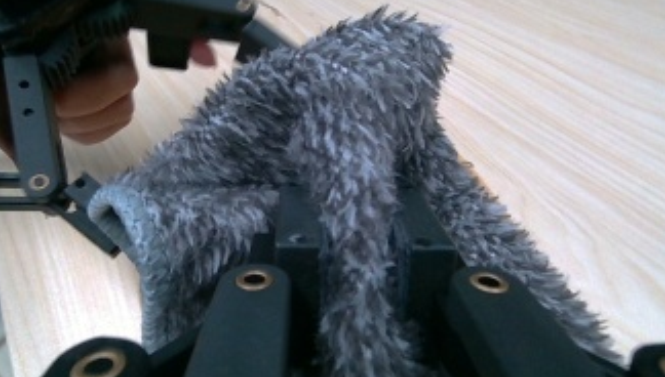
- Is the surface at (425,37) further back in the scene than the surface at (569,267)? Return a boolean.
- false
- From the camera's point of view, which is nearer: the surface at (101,216) or the surface at (138,308)? Use a full sentence.
- Between the surface at (101,216) and the surface at (138,308), the one closer to the camera is the surface at (101,216).
- How far into the scene is the grey furry cloth @ (349,136), counting from the camera? Use a full sentence.
- The grey furry cloth @ (349,136) is at a depth of 8.6 centimetres.
